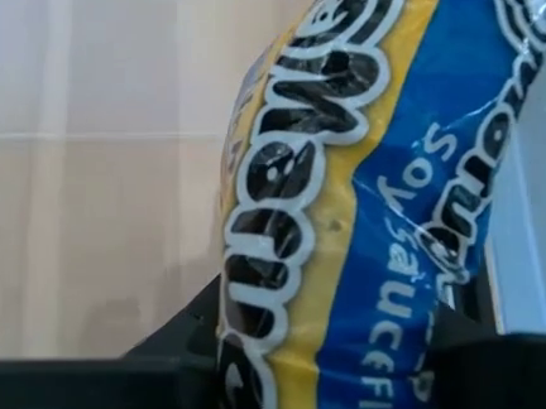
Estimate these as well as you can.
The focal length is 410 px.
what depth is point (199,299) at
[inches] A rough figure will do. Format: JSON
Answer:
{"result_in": 3}
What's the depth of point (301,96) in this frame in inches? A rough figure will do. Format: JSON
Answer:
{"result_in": 3}
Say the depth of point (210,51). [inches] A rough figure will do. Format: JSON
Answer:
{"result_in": 7}
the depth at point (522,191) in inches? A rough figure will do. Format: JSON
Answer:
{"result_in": 8}
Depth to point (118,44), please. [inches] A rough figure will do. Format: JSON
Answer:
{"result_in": 7}
